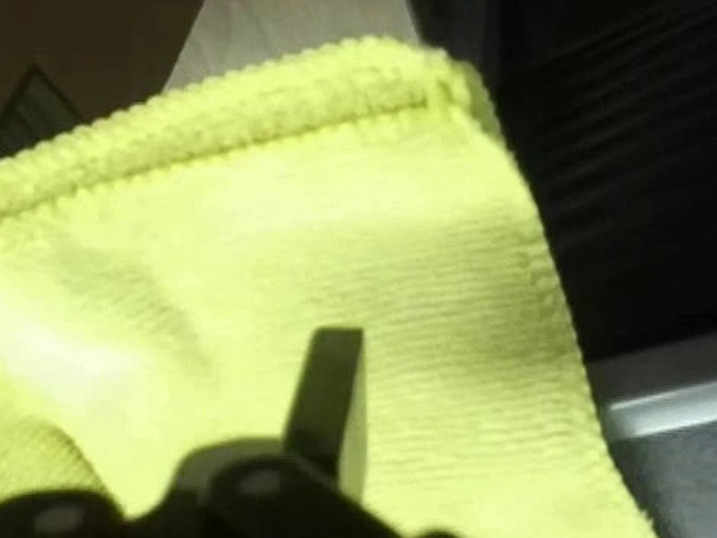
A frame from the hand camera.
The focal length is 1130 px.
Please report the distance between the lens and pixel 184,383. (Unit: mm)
Roughly 206 mm from the viewpoint.
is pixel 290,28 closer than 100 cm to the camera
yes
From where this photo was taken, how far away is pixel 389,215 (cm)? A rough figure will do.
About 19 cm from the camera.
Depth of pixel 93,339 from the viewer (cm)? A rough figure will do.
That's 21 cm.
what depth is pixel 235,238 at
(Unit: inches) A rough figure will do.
It's about 8 in away.
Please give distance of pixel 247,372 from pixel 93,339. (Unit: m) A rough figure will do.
Estimated: 0.03 m.
